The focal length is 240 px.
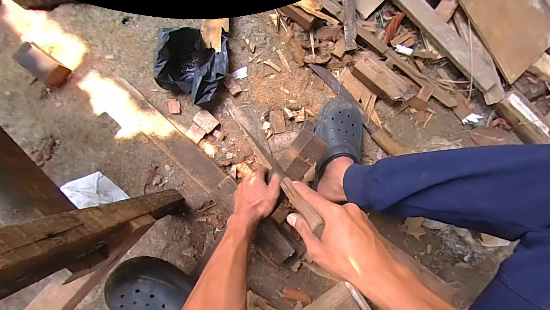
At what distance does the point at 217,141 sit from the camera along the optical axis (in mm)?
634

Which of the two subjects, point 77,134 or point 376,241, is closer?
point 376,241

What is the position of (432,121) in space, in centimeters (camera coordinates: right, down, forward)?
(43.4, -9.1, 67.3)

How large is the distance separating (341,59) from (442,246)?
57.9 centimetres

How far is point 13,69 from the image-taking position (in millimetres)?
624

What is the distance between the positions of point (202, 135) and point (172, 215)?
21.5cm

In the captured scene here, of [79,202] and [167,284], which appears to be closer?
[167,284]

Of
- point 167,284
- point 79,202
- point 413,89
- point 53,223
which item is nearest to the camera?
point 53,223

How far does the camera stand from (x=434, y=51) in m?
0.656

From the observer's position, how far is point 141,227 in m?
0.369

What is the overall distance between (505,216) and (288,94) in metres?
0.491

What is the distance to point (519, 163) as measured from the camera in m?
0.301

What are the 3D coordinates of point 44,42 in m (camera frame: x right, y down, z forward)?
(-0.613, -0.299, 0.649)

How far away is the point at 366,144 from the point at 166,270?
55.2 cm

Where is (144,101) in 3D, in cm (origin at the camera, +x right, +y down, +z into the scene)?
(-31.5, -12.9, 59.1)

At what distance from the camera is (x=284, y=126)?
64.9 centimetres

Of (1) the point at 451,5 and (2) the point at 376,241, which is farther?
(1) the point at 451,5

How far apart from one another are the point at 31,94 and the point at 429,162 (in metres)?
0.913

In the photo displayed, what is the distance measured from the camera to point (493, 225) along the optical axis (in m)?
0.317

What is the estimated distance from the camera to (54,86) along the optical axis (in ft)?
2.017

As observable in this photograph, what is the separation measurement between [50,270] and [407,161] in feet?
1.672

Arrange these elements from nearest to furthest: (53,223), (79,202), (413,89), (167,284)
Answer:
(53,223) < (167,284) < (79,202) < (413,89)

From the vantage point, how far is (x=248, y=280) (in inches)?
24.33
